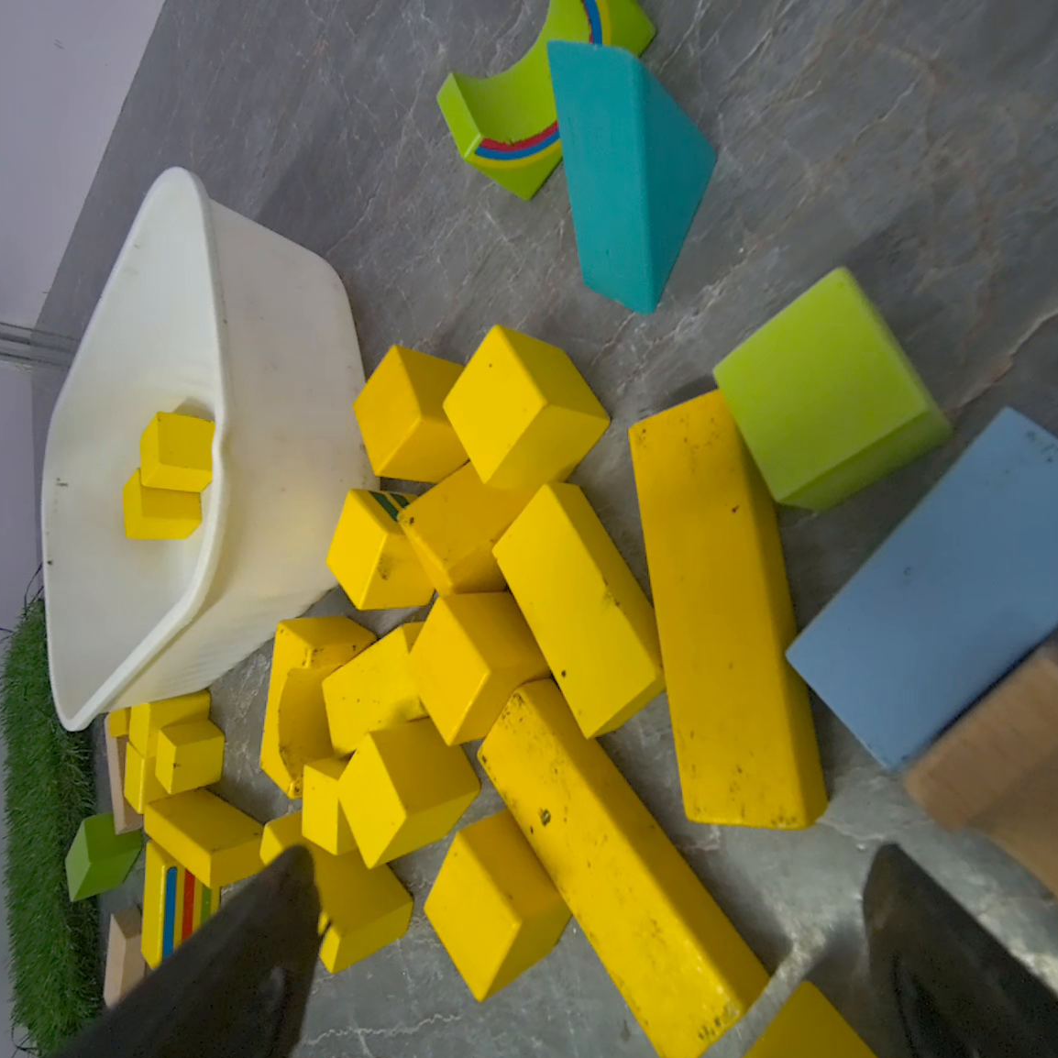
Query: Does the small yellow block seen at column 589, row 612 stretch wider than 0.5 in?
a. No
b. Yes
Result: b
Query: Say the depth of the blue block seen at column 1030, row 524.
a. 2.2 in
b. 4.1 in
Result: b
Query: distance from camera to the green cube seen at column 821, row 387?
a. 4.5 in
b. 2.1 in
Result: a
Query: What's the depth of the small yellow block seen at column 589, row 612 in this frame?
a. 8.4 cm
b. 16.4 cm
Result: b
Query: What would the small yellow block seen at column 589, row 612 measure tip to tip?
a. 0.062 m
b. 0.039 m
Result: a
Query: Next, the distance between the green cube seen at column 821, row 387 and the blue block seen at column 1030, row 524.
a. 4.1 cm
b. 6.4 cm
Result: a
